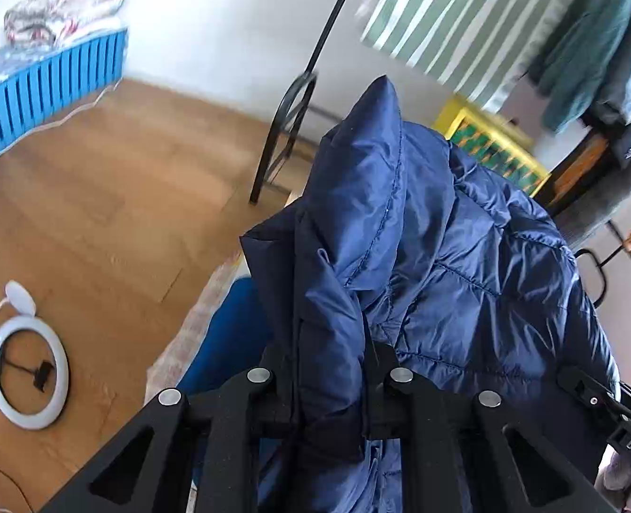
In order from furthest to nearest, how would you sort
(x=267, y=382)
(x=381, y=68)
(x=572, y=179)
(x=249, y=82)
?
(x=249, y=82) > (x=381, y=68) > (x=572, y=179) > (x=267, y=382)

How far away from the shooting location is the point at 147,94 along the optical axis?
104.5cm

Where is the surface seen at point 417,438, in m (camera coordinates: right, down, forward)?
(0.022, 0.041, 0.053)

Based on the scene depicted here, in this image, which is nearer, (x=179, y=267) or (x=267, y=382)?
(x=267, y=382)

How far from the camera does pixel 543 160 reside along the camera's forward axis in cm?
78.8

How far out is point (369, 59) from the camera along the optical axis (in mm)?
828

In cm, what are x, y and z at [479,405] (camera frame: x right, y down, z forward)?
(4.4, 4.1, 6.2)

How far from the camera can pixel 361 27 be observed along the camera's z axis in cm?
53.9

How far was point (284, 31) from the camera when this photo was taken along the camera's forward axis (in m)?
0.87

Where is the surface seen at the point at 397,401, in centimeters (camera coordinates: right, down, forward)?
(2.3, 4.1, 7.2)

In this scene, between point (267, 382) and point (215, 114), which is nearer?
point (267, 382)

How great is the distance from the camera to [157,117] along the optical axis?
96.7 centimetres

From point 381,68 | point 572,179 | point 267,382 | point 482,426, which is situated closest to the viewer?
point 482,426

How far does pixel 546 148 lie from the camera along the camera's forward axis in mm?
754

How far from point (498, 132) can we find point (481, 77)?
0.504ft

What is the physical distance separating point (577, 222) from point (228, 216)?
1033mm

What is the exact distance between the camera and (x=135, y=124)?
0.90 metres

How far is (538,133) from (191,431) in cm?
115.4

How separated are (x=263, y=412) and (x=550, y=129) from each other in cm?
68.1

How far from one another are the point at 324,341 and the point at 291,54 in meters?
1.18

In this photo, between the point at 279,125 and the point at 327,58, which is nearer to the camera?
the point at 279,125

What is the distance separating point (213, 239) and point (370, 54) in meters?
0.80

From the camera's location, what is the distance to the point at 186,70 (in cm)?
105.2
